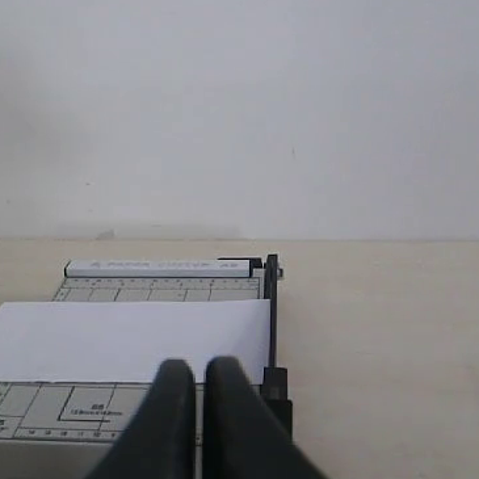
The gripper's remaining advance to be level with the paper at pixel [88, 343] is 0.313 m.
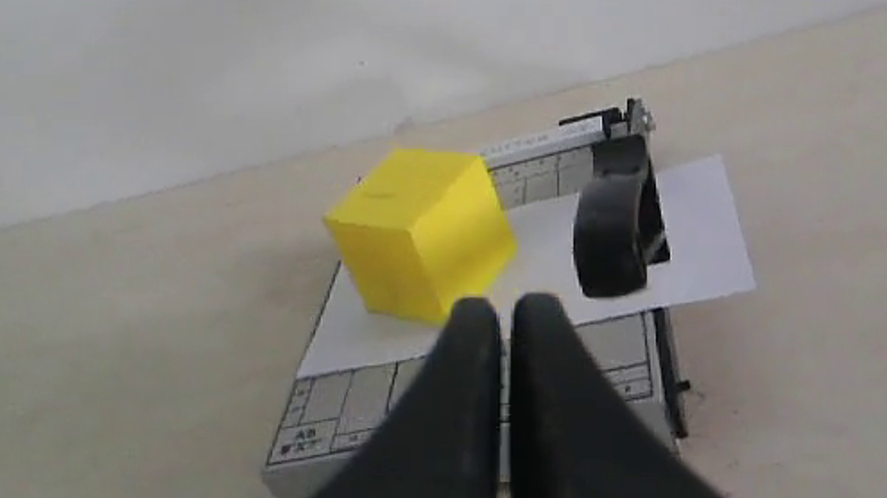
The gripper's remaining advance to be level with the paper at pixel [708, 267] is 0.245 m.
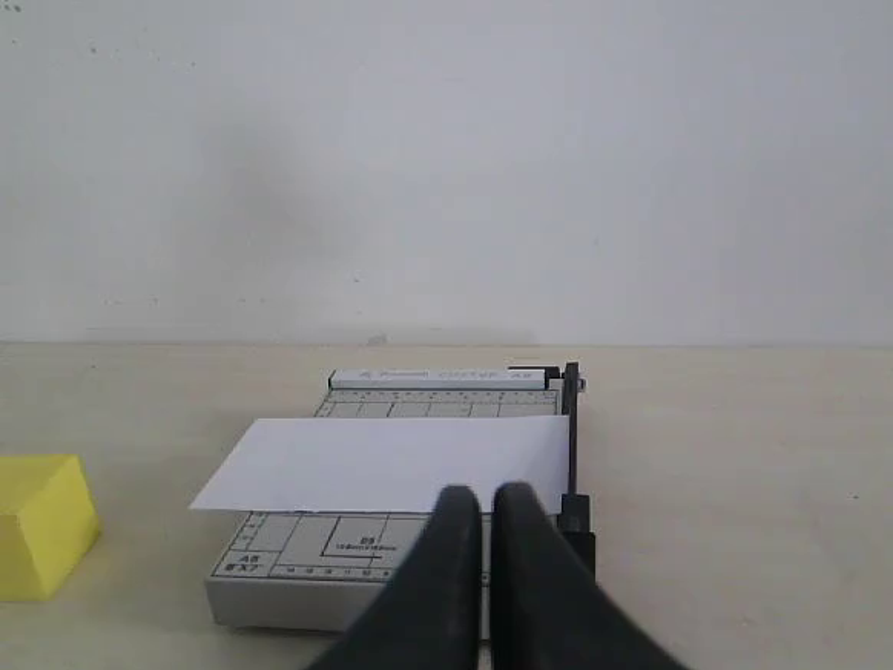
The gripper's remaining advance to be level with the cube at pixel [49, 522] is 0.269 m.
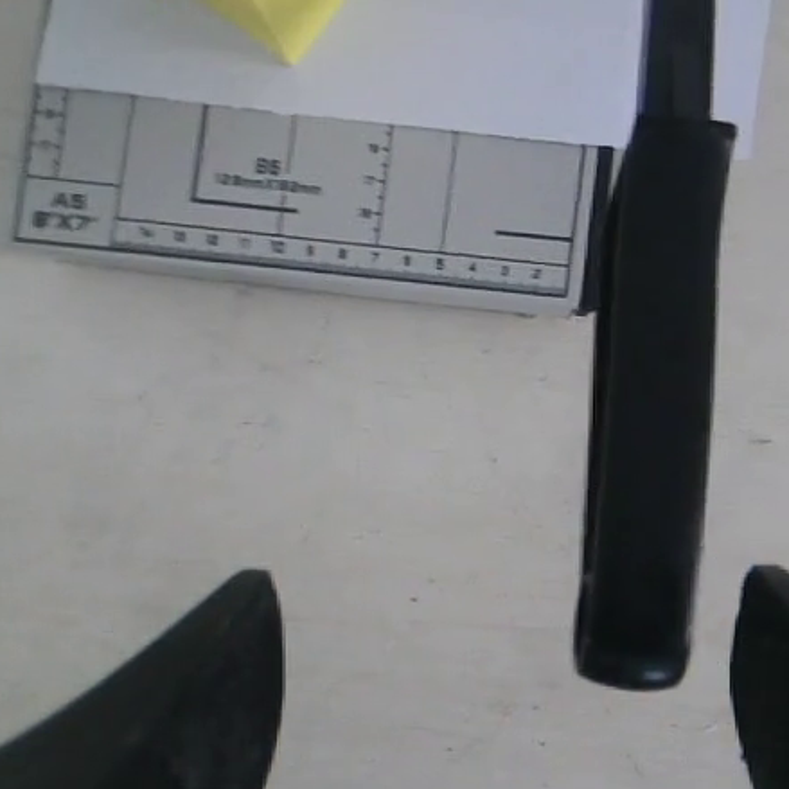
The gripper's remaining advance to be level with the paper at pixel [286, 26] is 0.176 m.
